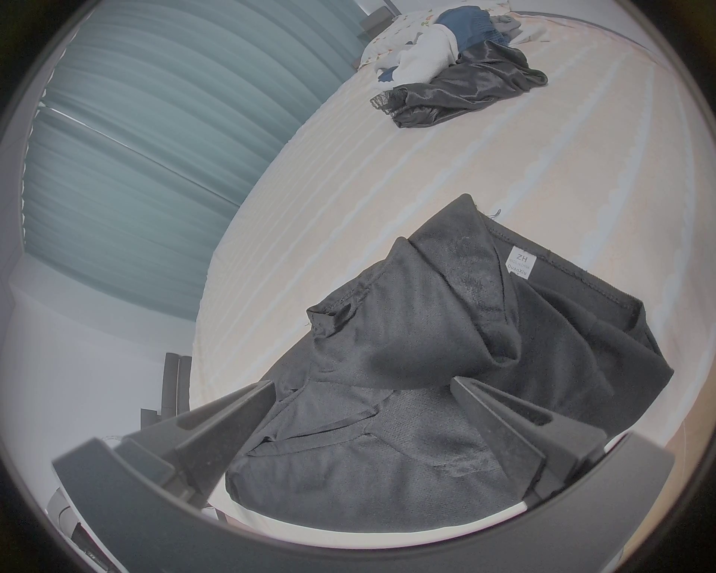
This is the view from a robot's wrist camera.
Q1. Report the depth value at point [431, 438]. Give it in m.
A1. 0.101 m.

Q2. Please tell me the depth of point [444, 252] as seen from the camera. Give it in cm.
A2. Point [444, 252] sits about 15.2 cm away.

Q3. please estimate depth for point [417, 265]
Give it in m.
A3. Point [417, 265] sits about 0.157 m away.

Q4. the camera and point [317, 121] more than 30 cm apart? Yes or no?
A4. yes

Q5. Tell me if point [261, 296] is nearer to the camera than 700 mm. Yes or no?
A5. yes

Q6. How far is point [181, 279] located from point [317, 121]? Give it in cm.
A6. About 194.8 cm.

